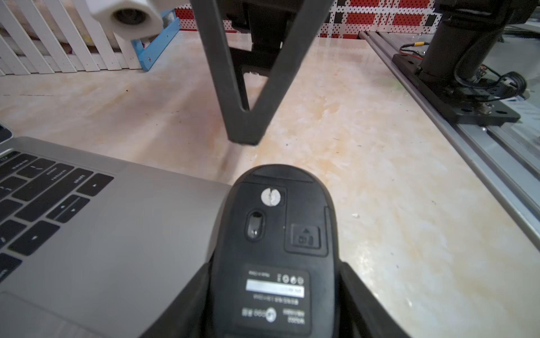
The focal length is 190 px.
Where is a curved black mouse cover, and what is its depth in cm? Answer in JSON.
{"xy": [274, 279], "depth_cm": 7.4}
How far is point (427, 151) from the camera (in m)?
0.173
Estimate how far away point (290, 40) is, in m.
0.073
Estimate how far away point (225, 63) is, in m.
0.076
